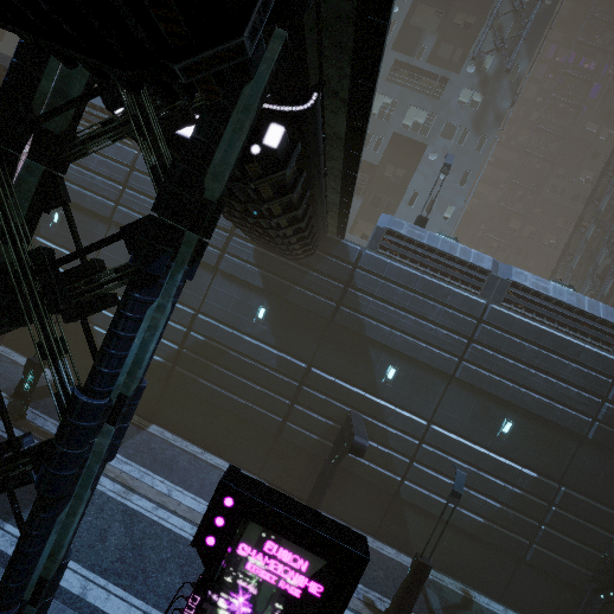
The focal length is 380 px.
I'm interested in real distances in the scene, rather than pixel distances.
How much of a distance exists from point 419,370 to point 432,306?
2974 millimetres

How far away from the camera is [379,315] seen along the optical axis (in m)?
17.6

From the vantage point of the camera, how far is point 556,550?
17165mm

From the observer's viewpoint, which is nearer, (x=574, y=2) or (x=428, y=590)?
(x=428, y=590)

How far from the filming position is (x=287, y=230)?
10.5 m

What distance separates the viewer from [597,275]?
34.7 meters

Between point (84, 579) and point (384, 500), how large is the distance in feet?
41.5

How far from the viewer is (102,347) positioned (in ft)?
14.6

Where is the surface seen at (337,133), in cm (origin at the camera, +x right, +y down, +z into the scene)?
(58, -346, 760)

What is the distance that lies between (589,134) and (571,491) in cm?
5439

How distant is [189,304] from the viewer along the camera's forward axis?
1830 centimetres

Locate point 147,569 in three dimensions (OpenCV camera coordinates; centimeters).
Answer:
(-454, 743, 1048)

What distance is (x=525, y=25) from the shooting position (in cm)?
3066

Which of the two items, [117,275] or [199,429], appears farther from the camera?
[199,429]

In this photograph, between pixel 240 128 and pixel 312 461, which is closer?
pixel 240 128

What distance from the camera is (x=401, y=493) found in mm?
17537

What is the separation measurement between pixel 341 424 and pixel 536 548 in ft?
32.0

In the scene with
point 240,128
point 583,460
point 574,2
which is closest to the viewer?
point 240,128

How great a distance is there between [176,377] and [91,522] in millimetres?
7693

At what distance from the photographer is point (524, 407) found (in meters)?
17.2

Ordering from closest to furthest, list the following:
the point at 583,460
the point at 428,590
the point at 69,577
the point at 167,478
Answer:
the point at 69,577 < the point at 167,478 < the point at 428,590 < the point at 583,460

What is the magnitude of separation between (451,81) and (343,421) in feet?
94.7

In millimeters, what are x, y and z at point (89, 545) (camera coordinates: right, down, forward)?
(-6135, 6711, 10301)
